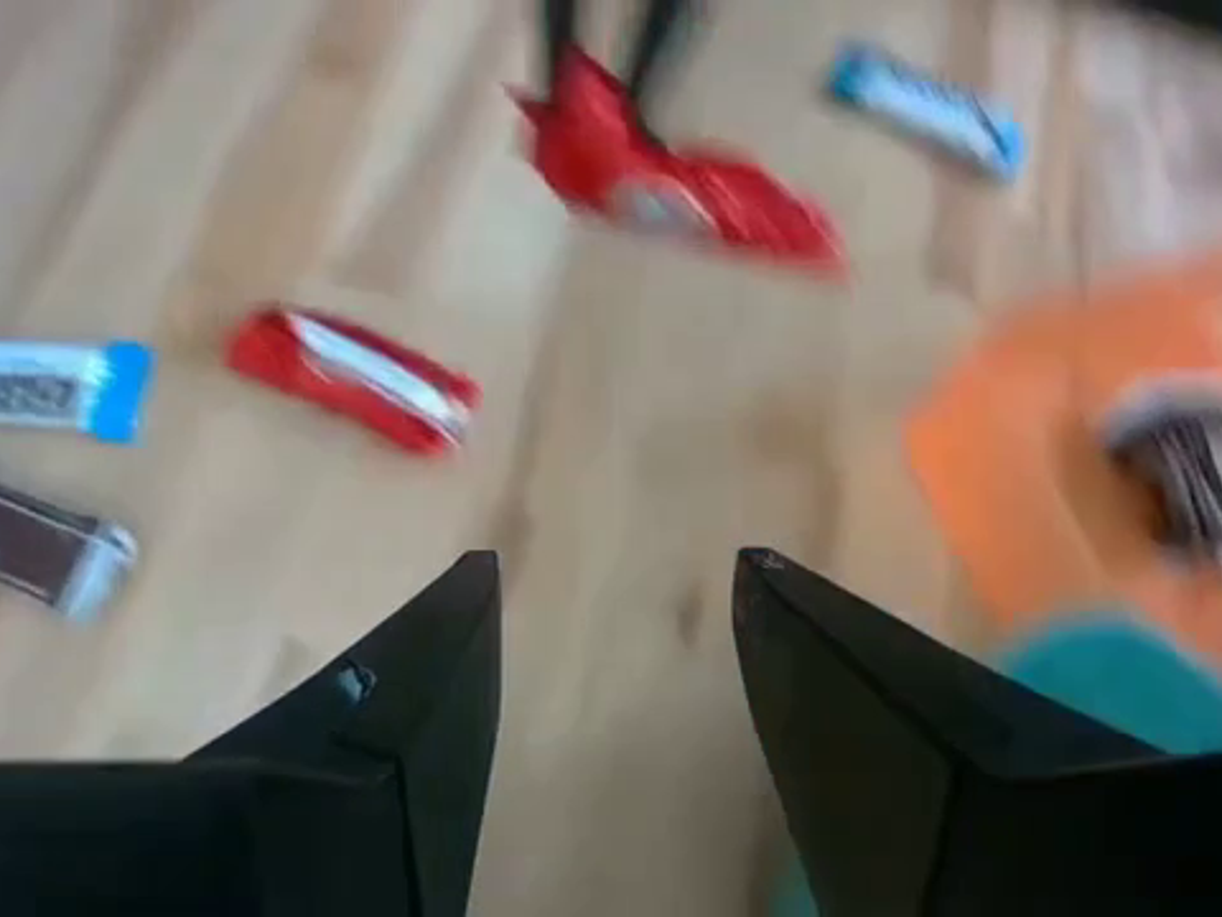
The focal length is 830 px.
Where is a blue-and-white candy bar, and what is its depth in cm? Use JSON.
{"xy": [879, 85], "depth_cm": 36.9}
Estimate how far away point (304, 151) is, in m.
0.330
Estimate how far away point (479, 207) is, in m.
0.331
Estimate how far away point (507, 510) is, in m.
0.289
